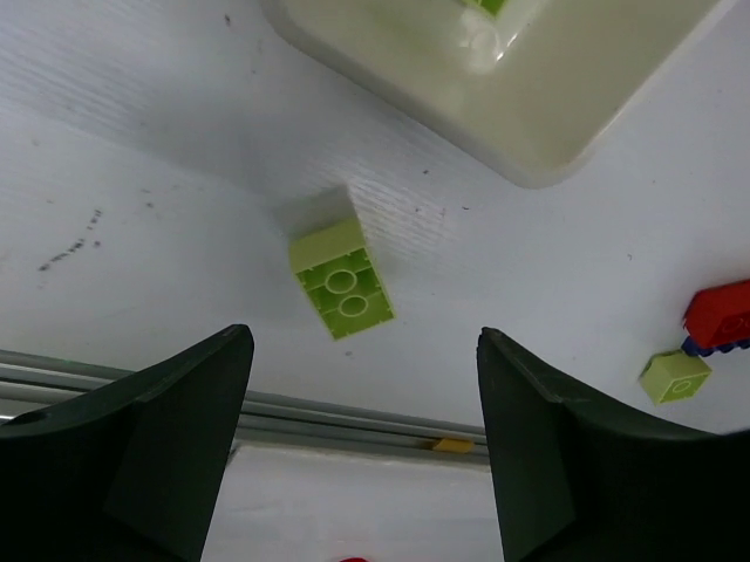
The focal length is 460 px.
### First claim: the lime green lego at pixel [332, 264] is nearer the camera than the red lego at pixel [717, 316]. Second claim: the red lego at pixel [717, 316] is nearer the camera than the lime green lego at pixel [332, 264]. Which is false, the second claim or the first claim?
the second claim

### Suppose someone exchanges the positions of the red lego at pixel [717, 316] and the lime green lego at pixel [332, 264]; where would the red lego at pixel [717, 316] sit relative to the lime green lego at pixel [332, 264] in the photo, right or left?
left

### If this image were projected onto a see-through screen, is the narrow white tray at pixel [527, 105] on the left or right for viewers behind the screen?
left

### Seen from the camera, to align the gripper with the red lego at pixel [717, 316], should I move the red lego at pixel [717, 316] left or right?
left

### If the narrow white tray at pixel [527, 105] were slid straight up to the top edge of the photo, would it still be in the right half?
yes

